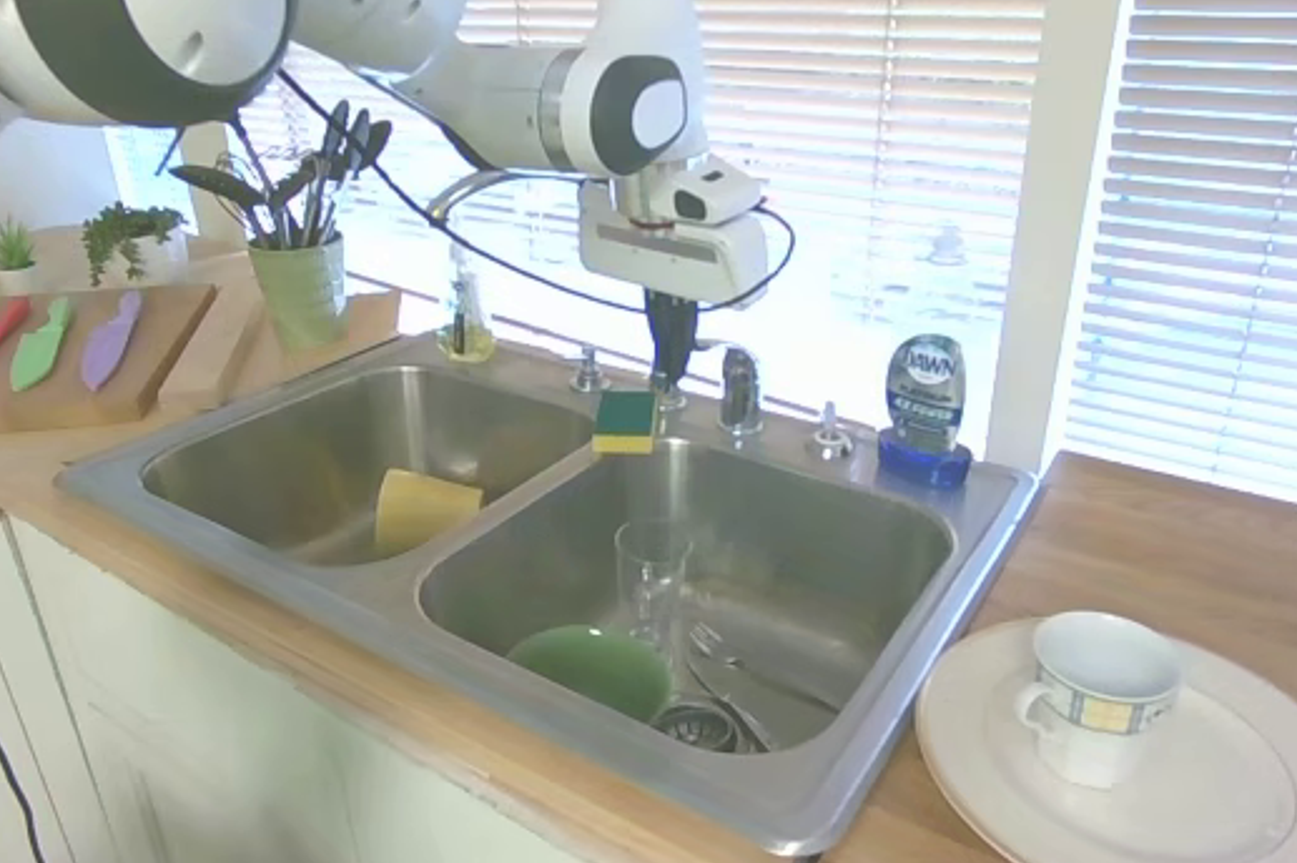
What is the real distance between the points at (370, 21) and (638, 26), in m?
0.273
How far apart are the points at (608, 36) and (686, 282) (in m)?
0.216
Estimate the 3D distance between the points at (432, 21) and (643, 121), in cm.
21.3
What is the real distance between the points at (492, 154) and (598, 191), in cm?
16.1
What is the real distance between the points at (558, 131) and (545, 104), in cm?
2.1
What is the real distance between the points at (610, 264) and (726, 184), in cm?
15.0
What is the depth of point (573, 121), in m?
0.692
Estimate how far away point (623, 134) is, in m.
0.694
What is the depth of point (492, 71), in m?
0.732
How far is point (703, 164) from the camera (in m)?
0.806
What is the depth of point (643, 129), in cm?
70.7
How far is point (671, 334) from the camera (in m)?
0.898
